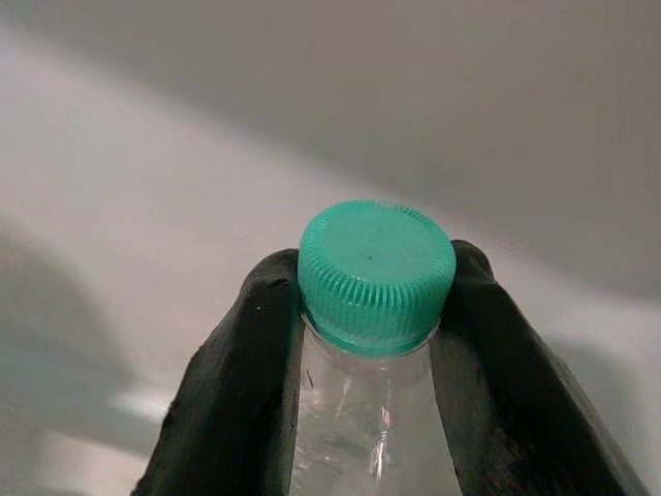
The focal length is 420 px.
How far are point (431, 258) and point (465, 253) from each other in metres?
0.011

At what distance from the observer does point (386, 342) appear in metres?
0.079

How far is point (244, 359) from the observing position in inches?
2.46

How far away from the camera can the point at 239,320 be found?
2.73 inches

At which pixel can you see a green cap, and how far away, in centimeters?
(376, 271), 7.6 centimeters

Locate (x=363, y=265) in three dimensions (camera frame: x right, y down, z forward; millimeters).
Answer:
(6, 4, 77)

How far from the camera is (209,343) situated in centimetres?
6.9

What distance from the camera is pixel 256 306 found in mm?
71

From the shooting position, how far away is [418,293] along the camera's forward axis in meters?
0.074

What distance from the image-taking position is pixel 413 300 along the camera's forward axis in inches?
2.92

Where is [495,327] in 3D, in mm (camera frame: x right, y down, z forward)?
(27, 14, 68)

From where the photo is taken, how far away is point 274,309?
7.0 centimetres
